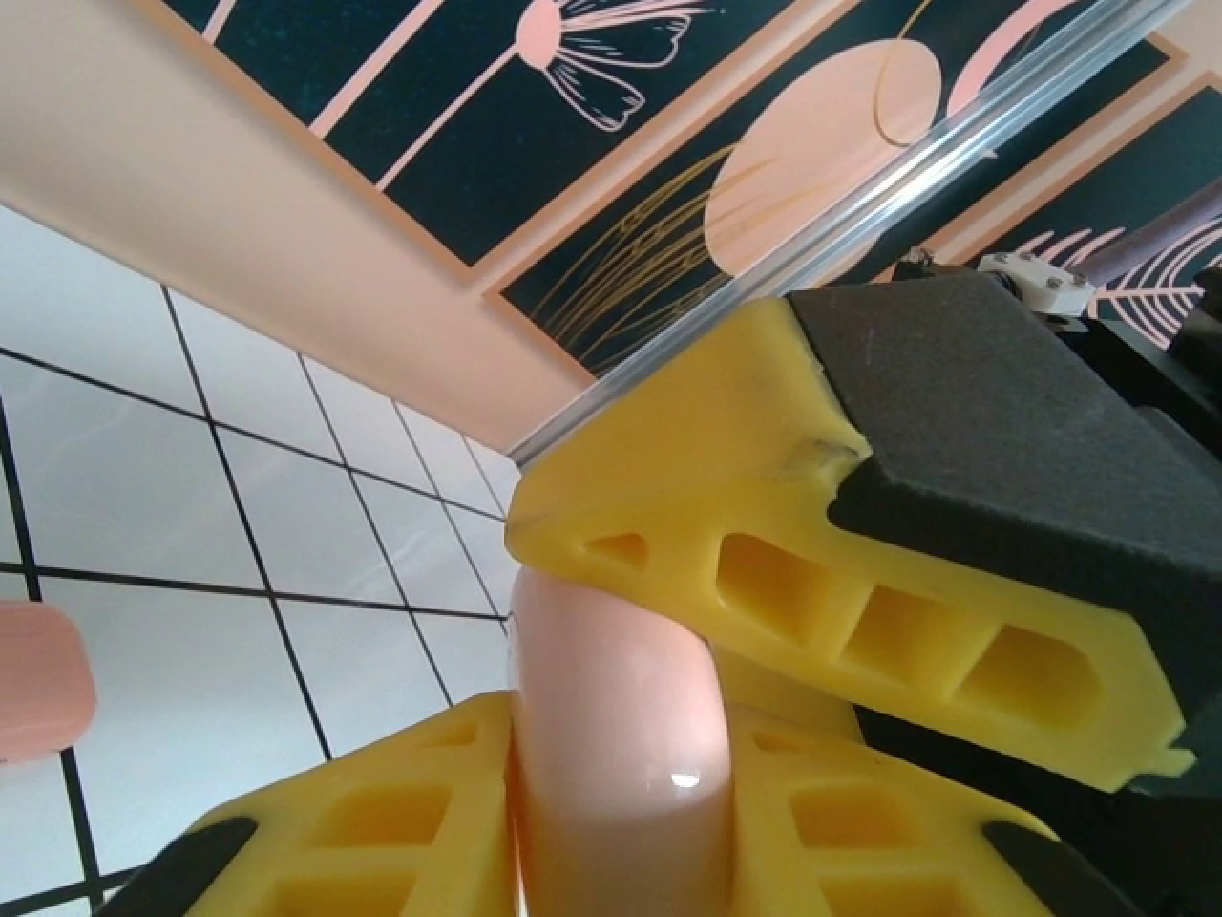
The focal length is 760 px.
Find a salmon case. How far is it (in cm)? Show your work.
Location: (29, 677)
Edges: (48, 606), (48, 753)
Apparent size = 753 − 606 = 147 px
Actual size ≈ 4.1 cm
Distance from the camera = focal length × actual size ÷ apparent size = 760 × 4.1 ÷ 147 = 21.2 cm
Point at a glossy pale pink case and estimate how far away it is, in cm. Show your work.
Location: (621, 734)
Edges: (518, 742), (728, 742)
Apparent size = 728 − 518 = 210 px
Actual size ≈ 2.0 cm
Distance from the camera = focal length × actual size ÷ apparent size = 760 × 2.0 ÷ 210 = 7.2 cm
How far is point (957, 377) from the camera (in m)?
0.072
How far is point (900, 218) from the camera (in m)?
0.746
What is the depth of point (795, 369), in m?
0.072
